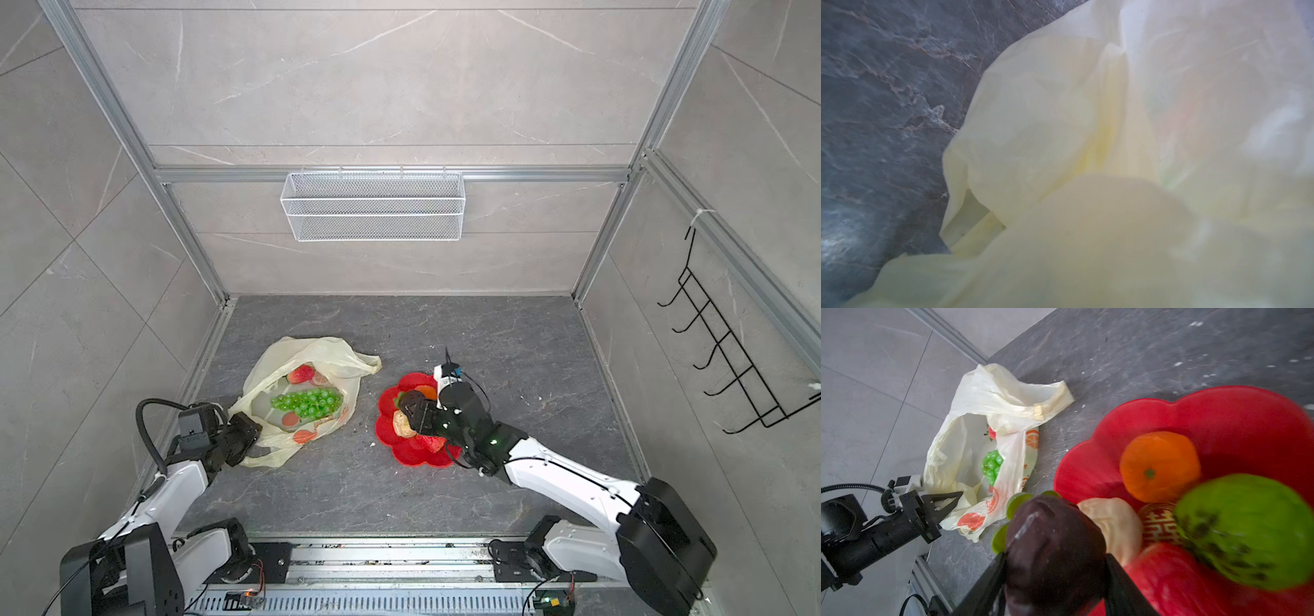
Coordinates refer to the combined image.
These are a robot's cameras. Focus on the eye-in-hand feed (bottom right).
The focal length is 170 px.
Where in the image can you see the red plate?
(1221, 414)

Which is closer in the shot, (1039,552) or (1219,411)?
(1039,552)

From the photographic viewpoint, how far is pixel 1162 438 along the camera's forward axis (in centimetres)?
15.6

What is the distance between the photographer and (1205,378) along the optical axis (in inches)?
7.85

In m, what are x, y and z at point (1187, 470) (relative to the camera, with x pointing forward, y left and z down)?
(0.147, -0.111, 0.007)

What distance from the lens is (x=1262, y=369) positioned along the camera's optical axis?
0.563 ft

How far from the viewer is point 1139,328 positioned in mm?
274

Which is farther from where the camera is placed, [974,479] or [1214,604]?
[974,479]

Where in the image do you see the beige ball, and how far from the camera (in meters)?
(1114, 521), 0.156 meters

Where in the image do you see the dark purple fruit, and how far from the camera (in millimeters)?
(1045, 518), 80 millimeters

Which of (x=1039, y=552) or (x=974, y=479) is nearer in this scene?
(x=1039, y=552)

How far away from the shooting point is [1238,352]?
0.187 meters

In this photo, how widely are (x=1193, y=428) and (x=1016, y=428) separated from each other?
22.5cm

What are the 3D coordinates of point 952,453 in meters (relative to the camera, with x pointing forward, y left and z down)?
(0.362, 0.219, -0.017)

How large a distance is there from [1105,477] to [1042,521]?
0.163m

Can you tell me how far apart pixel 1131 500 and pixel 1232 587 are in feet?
0.333

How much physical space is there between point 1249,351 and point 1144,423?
125 millimetres

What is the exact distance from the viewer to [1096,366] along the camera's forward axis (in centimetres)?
31.1

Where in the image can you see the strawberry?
(992, 433)

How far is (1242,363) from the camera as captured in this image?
0.182m

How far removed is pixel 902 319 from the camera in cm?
55.2

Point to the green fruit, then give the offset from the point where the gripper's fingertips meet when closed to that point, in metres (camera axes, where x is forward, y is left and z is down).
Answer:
[1248, 529], offset (0.008, -0.114, -0.013)
